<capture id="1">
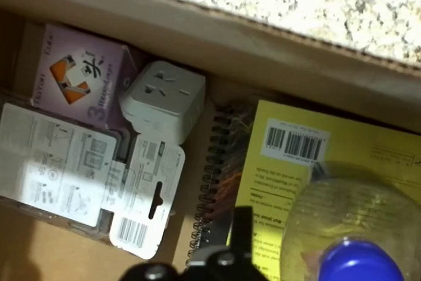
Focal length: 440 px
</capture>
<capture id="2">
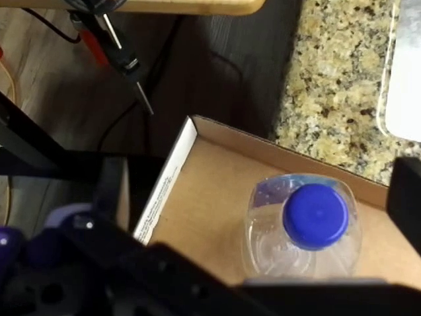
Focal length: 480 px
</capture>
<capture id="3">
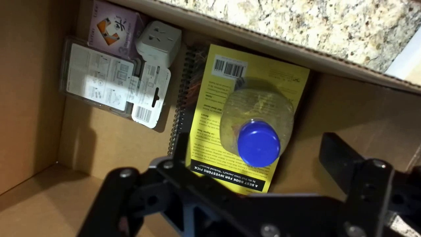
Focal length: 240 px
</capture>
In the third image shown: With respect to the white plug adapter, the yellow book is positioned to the right in the frame.
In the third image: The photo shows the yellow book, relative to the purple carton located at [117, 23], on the right.
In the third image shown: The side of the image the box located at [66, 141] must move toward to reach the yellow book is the right.
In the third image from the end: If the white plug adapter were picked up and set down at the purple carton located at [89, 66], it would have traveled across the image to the left.
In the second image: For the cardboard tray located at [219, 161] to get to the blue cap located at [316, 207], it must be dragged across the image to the right.
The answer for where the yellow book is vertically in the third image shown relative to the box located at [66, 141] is up.
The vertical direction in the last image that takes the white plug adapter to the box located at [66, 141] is down.
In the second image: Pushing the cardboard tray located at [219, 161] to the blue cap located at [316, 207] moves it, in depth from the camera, closer
